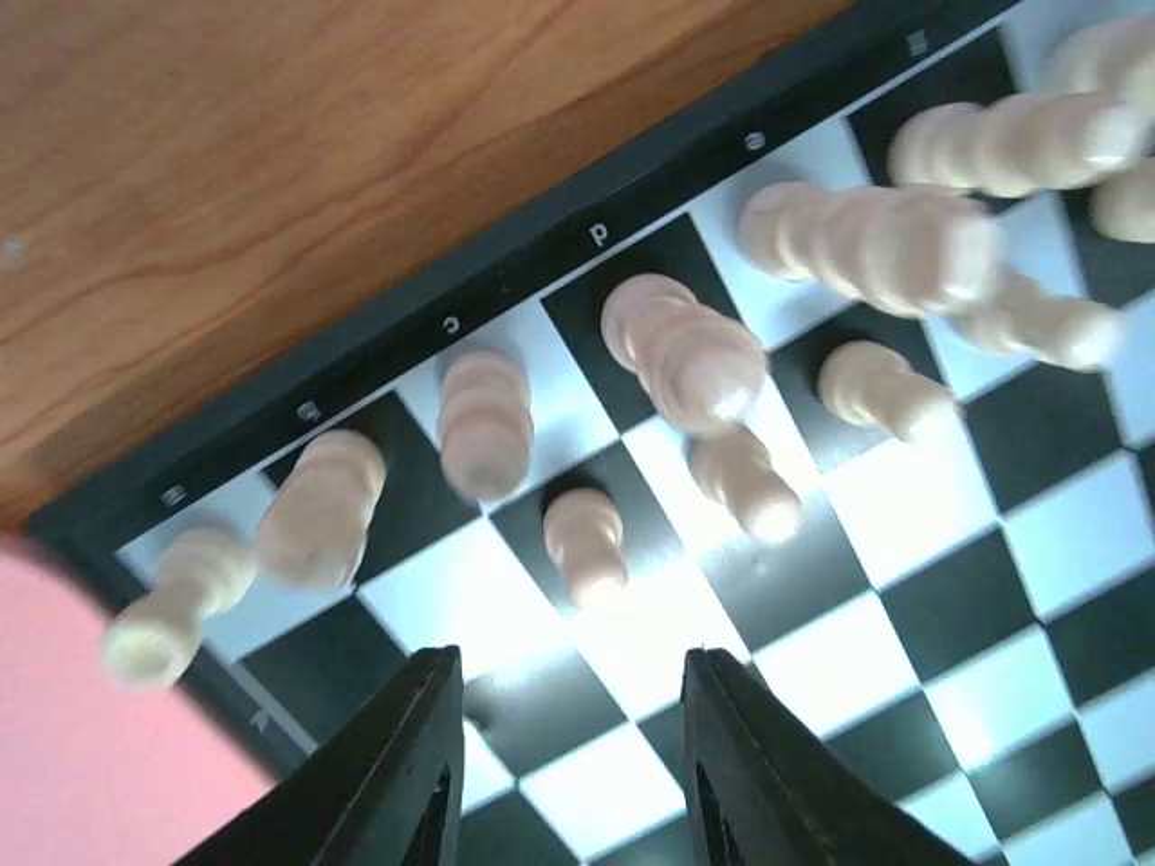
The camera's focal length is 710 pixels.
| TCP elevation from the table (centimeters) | 6.8 |
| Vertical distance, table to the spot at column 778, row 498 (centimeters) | 4.2 |
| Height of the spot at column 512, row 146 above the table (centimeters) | 0.0 |
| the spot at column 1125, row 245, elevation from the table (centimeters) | 1.5 |
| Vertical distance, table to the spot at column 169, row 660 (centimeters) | 4.6 |
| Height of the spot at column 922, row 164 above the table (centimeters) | 2.4 |
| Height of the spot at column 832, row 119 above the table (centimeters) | 1.6 |
